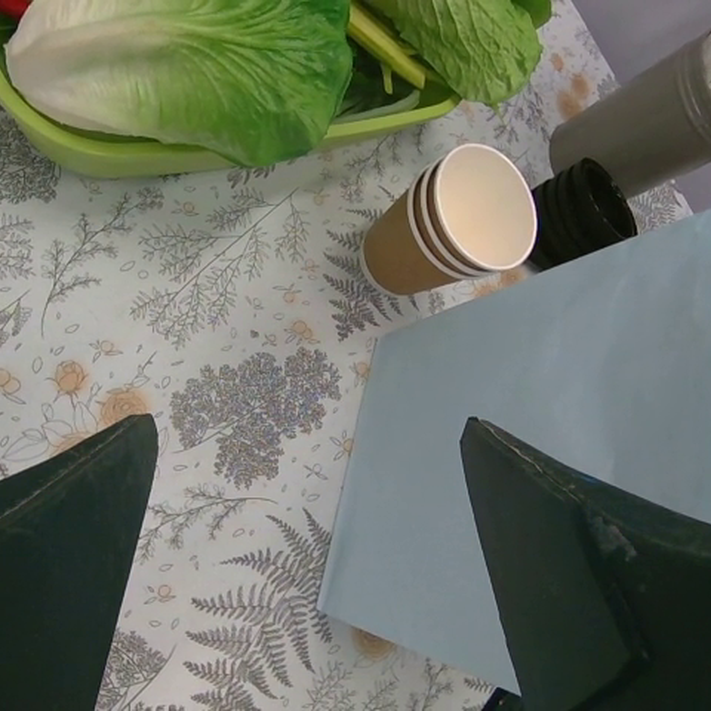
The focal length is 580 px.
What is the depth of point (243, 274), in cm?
42.5
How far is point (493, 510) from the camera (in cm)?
12.5
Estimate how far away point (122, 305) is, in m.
0.382
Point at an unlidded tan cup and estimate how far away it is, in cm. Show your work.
Position in the image: (479, 214)
Endpoints: (366, 237), (531, 195)
Size in pixels = sqrt((531 - 366)^2 + (237 - 195)^2) = 170 px
True size: about 12.2 cm
Distance from the camera = focal length * true size / size in pixels = 580 * 12.2 / 170 = 41.6 cm
